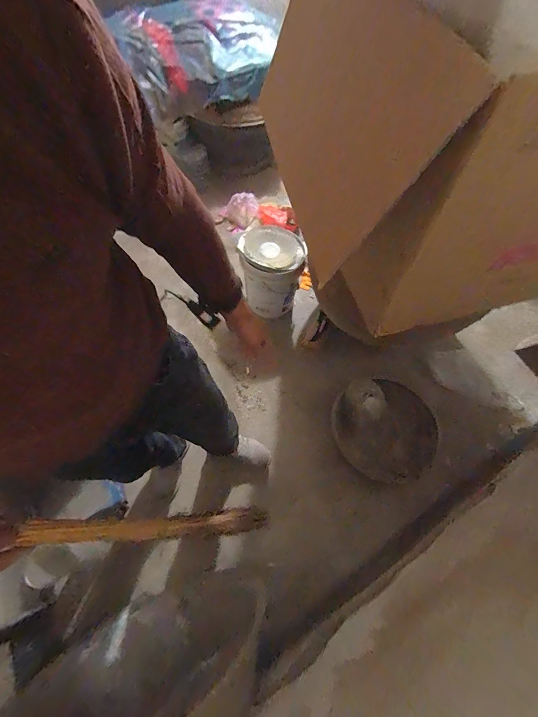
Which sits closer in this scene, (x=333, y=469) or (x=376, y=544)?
(x=376, y=544)

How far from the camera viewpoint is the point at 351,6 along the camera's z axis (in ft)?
1.776

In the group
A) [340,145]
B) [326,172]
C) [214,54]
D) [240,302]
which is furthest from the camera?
[214,54]

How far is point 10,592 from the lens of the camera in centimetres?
83.8

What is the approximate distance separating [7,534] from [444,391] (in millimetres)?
1743

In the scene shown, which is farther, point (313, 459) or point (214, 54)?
point (214, 54)

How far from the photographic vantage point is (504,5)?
1.038ft

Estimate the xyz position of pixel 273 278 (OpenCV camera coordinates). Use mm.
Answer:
(22, -356, 1355)

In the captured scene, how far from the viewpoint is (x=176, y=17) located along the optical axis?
56.63 inches

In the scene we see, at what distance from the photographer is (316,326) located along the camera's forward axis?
1.480 metres

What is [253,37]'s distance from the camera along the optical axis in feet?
5.083

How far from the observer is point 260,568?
1138mm

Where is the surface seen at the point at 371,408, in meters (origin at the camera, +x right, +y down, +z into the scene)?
(0.473, 0.233, 1.406)

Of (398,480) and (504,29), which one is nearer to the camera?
(504,29)

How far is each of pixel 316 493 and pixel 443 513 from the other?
0.469m

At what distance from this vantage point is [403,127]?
0.650 meters

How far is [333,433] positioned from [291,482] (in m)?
0.286

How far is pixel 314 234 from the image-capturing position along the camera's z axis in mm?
1261

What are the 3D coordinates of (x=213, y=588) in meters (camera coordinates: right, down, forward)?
(-0.200, 0.830, 1.095)

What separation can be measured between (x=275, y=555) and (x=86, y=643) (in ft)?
2.073

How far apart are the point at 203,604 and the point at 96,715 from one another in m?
0.360

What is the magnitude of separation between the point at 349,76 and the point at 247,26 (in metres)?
1.318

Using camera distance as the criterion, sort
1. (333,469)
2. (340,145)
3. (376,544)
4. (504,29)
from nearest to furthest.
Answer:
(504,29), (340,145), (376,544), (333,469)
